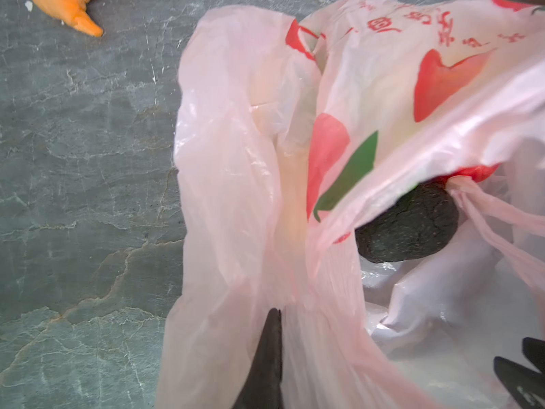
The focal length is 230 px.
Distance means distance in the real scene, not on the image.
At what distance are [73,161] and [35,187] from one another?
3.5 centimetres

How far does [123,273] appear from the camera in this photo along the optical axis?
0.198 m

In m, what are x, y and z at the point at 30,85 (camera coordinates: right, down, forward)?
(-0.218, -0.101, 0.213)

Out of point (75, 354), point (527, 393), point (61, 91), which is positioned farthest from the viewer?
point (61, 91)

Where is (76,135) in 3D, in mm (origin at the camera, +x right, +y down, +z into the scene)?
(-174, -57, 210)

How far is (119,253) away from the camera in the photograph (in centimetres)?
20.0

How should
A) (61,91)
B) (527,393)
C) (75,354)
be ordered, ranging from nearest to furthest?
(527,393)
(75,354)
(61,91)

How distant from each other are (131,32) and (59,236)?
0.188m

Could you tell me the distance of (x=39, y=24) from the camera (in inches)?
8.68

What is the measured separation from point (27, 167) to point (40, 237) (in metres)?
0.058

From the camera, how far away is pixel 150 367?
19.1cm

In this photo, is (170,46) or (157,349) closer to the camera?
(157,349)

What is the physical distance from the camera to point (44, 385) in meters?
0.185

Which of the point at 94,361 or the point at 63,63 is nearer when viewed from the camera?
the point at 94,361

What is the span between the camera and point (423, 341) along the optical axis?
0.190 m

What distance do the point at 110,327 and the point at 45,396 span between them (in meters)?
0.058

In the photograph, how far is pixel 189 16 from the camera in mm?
233

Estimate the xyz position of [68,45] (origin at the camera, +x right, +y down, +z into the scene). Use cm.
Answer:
(-19.2, -14.1, 22.0)

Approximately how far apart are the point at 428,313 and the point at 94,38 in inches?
15.23

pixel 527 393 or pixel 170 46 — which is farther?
pixel 170 46

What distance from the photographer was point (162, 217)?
0.206 m

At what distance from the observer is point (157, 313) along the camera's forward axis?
19.6 cm

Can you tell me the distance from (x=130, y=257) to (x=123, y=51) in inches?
7.18
